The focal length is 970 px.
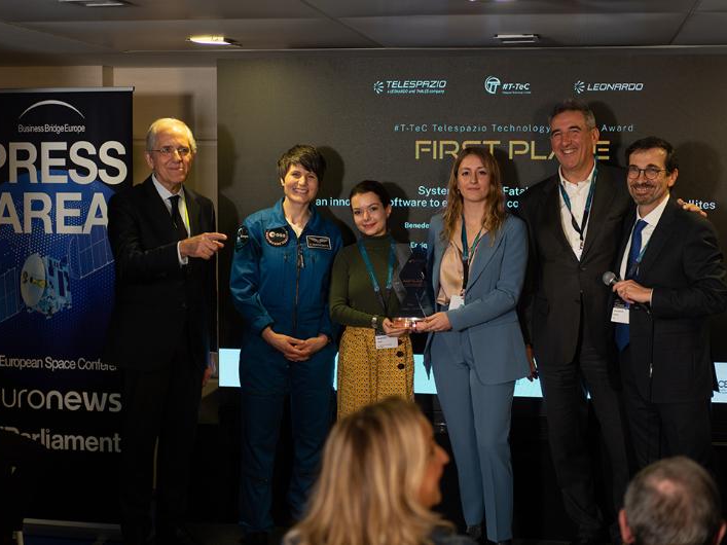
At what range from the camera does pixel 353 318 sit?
4.52m

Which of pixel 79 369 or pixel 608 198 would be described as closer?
pixel 608 198

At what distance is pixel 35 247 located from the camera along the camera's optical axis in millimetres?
5367

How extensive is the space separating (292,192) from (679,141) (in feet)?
6.52

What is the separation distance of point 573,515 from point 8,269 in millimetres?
3277

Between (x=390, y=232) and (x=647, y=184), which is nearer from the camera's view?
(x=647, y=184)

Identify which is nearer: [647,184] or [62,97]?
[647,184]

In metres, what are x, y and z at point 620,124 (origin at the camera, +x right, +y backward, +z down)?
(1.32, -4.96, -0.76)

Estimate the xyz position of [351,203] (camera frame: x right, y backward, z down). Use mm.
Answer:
(-60, -4752, -340)

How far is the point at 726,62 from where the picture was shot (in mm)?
4864

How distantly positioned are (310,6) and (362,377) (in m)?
1.71

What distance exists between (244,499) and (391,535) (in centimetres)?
287

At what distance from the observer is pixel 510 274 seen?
4.35m

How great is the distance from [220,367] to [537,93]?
225 centimetres

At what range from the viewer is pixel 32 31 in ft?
15.8

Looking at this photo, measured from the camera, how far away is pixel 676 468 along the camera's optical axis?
7.30 feet

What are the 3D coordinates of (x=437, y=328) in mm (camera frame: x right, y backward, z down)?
(331, -4331, 251)

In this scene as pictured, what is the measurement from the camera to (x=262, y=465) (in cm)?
475

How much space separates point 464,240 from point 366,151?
97 cm

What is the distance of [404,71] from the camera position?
5.13 metres

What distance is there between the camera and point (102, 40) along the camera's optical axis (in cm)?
512
